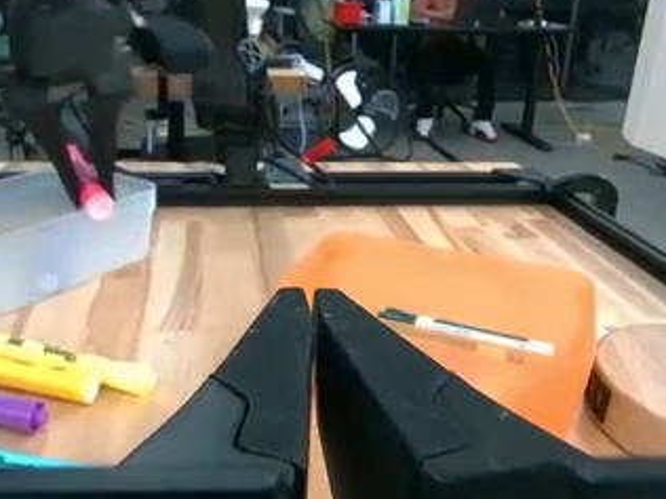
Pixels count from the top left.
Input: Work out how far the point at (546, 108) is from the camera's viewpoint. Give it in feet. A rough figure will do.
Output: about 15 feet
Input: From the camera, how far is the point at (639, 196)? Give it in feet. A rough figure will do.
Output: about 12 feet
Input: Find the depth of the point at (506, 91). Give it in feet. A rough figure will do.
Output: about 15 feet
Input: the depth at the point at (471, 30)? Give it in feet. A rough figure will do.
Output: about 13 feet
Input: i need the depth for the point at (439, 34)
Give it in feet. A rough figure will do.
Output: about 13 feet
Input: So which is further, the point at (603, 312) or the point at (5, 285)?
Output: the point at (603, 312)
